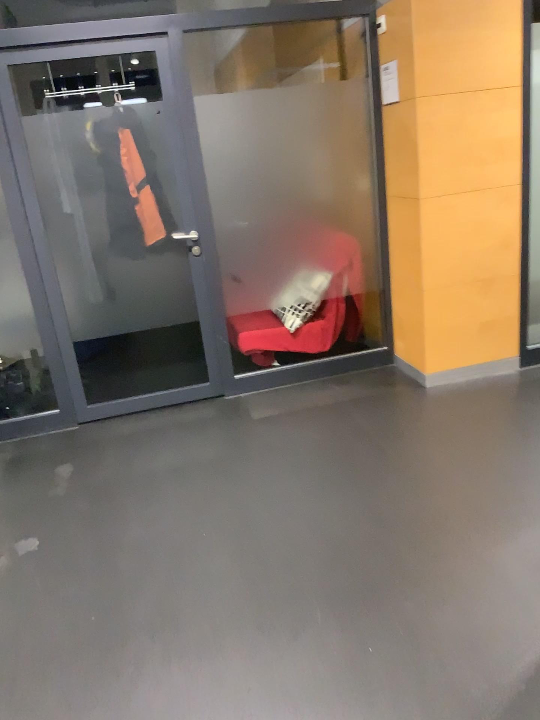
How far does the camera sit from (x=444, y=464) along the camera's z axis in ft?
8.81

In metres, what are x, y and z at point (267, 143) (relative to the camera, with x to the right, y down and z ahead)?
(-0.01, -1.19, 3.42)

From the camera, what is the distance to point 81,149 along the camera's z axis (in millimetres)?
3236

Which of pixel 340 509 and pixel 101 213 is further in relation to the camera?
pixel 101 213

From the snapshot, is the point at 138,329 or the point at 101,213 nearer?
the point at 101,213

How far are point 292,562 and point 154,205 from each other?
7.02ft

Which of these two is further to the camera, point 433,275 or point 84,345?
point 84,345

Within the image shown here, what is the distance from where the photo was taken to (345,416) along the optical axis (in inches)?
129

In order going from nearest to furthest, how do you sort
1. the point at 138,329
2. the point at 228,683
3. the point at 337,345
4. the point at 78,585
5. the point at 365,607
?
1. the point at 228,683
2. the point at 365,607
3. the point at 78,585
4. the point at 138,329
5. the point at 337,345

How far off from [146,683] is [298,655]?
0.44 m

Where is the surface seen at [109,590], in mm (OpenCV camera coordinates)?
(-565, 847, 2133)

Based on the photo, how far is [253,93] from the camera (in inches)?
132

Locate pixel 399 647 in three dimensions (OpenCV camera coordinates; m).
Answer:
(0.38, 0.86, 1.75)

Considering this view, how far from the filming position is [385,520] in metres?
2.35

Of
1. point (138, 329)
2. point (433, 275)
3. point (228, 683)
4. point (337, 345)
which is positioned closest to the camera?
point (228, 683)

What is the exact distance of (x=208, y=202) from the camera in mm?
3426

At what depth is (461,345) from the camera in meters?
3.52

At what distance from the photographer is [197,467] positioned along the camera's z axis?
2951 mm

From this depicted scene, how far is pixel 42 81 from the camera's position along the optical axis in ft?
10.3

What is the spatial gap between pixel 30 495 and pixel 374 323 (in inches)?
93.1

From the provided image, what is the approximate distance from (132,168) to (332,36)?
176 centimetres

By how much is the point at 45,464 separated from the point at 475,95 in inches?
116

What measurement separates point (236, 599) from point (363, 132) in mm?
2678
